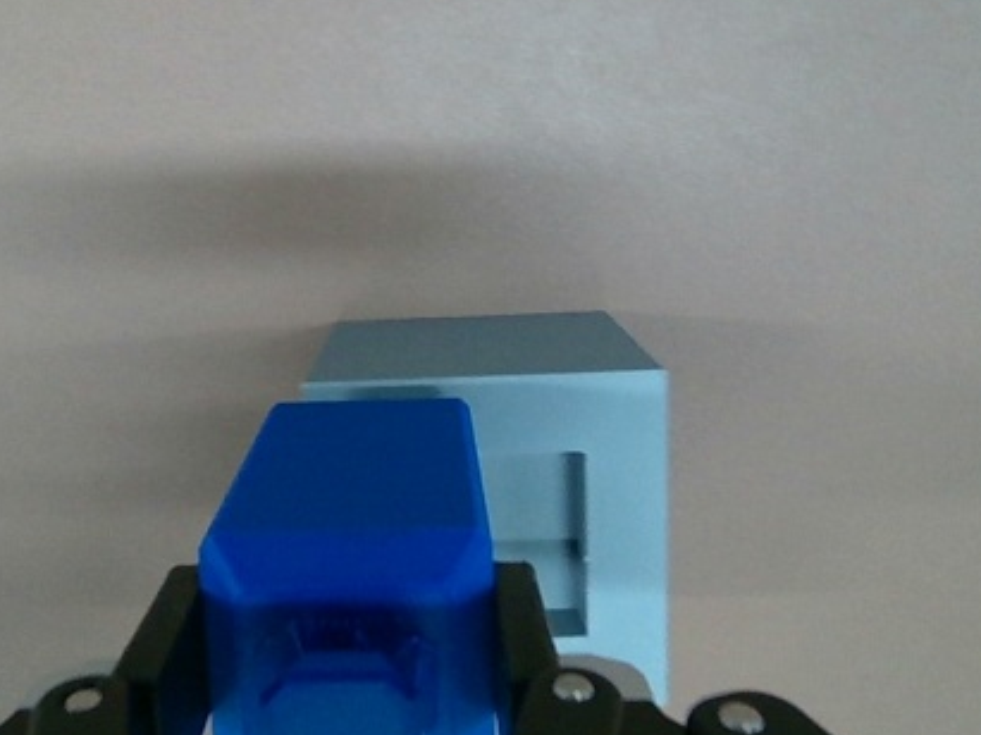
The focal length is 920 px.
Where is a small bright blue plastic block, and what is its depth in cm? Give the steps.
Pixel: (344, 554)
Edge pixels: (207, 611), (491, 602)
Apparent size = √((491 − 207)² + (611 − 602)²) = 284 px
Physical size ≈ 4.3 cm
Depth = focal length × physical size / apparent size = 920 × 4.3 / 284 = 13.9 cm
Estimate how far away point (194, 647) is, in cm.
13.7
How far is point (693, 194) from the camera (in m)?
0.300
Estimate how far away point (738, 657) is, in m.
0.320
